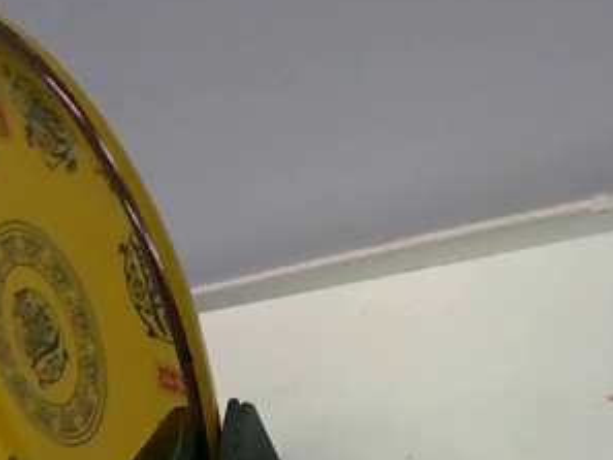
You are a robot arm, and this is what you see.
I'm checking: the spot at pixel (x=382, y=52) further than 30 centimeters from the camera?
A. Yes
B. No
A
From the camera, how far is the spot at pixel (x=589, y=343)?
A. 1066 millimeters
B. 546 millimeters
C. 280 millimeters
B
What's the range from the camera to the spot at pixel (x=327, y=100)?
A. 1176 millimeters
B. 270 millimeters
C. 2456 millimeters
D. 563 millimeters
D
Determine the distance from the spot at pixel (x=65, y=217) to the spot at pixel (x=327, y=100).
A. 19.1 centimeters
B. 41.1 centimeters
B
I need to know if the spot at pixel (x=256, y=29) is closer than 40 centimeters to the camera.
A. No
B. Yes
A
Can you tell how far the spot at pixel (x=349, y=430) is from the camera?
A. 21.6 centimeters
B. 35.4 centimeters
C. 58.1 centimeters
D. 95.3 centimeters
C
